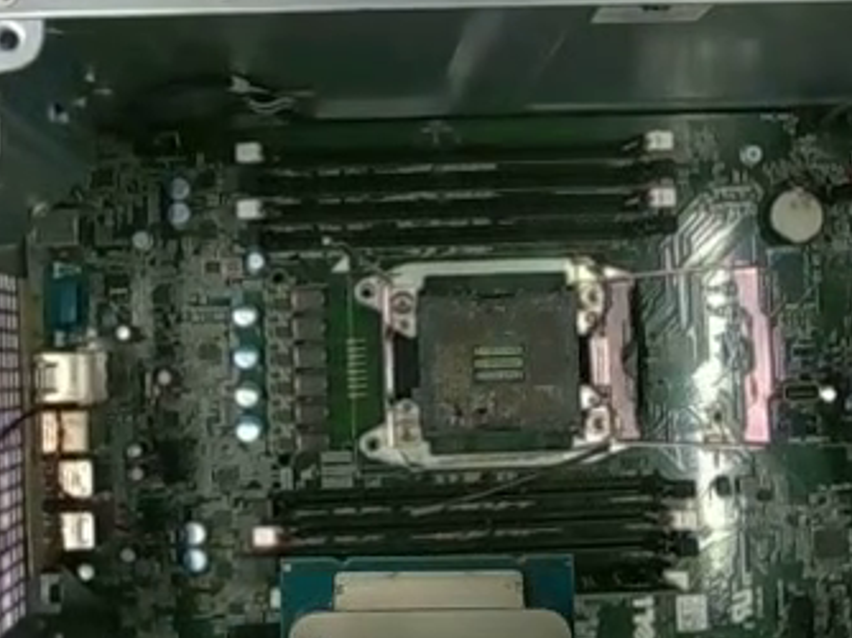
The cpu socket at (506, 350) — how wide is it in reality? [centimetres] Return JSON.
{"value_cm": 9.2}
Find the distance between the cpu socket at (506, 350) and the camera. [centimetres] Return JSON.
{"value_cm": 37.2}
